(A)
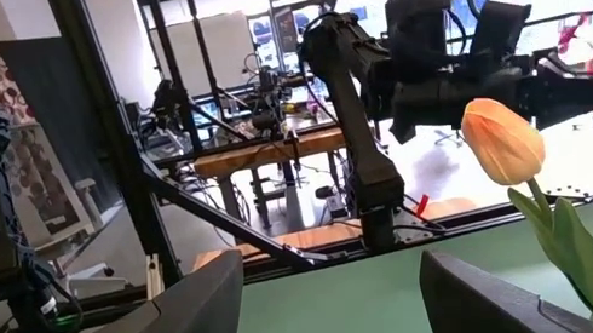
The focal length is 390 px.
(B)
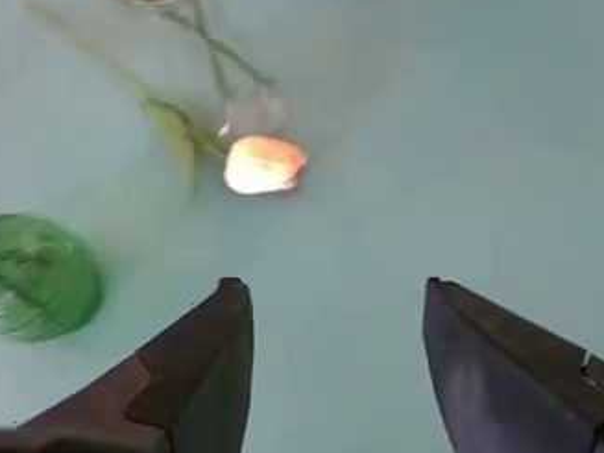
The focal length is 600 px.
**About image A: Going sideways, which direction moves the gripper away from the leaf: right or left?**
Left.

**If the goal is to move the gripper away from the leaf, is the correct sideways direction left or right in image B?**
Right.

